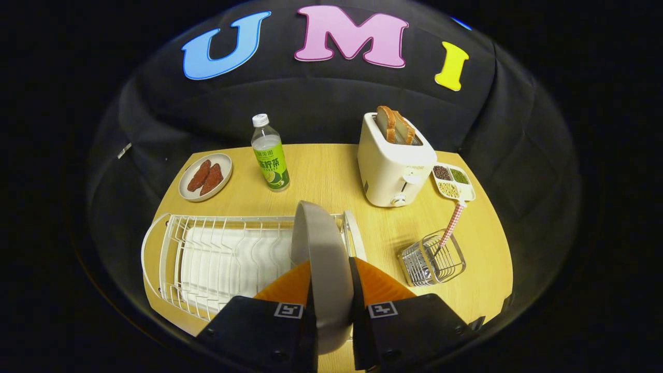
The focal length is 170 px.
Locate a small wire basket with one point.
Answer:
(432, 259)

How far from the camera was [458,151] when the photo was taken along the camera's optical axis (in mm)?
783

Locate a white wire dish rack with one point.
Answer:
(217, 259)

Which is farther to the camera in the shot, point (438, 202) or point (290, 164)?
point (290, 164)

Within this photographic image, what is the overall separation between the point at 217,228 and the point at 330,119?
0.514 meters

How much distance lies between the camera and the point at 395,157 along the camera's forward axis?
0.264 meters

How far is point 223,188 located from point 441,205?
0.591 metres

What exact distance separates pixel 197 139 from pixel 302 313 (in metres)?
0.775

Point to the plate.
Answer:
(323, 259)

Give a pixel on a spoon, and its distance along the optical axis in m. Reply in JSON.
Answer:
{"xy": [451, 224], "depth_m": 0.225}

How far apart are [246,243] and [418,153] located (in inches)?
15.14

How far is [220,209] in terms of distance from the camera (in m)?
0.347

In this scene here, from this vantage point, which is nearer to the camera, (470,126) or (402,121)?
(402,121)

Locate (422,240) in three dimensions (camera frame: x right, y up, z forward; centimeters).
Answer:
(13.3, -8.2, 22.9)

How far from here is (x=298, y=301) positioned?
74mm

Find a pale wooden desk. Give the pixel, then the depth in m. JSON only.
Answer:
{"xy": [331, 171], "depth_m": 0.450}

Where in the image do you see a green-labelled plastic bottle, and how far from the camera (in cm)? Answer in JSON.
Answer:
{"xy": [269, 155], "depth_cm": 30.2}

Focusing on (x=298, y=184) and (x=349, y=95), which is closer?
(x=298, y=184)

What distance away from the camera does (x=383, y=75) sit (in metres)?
0.405

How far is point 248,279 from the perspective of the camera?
0.245 meters

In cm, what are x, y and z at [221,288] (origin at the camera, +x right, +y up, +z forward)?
(-22.1, -21.2, 22.0)

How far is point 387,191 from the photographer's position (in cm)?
32.7

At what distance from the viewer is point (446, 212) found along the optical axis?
37.7 centimetres
